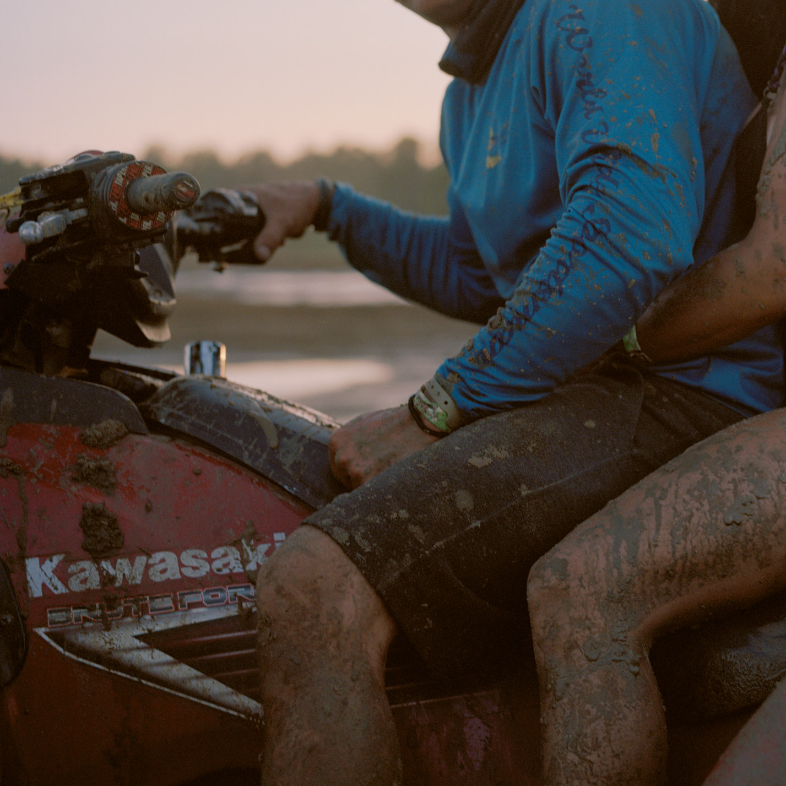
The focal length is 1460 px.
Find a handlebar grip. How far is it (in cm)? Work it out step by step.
Pixel: (162, 193)
Edges: (126, 198), (198, 187)
Size in pixels = √((198 - 126)² + (198 - 187)²) = 73 px
Physical size ≈ 7.9 cm
Depth = focal length × physical size / size in pixels = 1460 × 7.9 / 73 = 158.0 cm
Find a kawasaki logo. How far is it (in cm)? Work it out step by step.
Pixel: (142, 568)
Edges: (27, 579), (281, 542)
Size in pixels = √((281 - 27)² + (579 - 542)²) = 257 px
Physical size ≈ 27.8 cm
Depth = focal length × physical size / size in pixels = 1460 × 27.8 / 257 = 157.9 cm
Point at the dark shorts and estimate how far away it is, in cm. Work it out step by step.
Pixel: (505, 505)
Edges: (380, 595), (677, 383)
Size in pixels = √((677 - 380)² + (595 - 383)²) = 365 px
Physical size ≈ 38.6 cm
Depth = focal length × physical size / size in pixels = 1460 × 38.6 / 365 = 154.4 cm
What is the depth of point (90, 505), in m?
1.593
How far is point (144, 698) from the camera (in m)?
1.573
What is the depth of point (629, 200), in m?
1.539
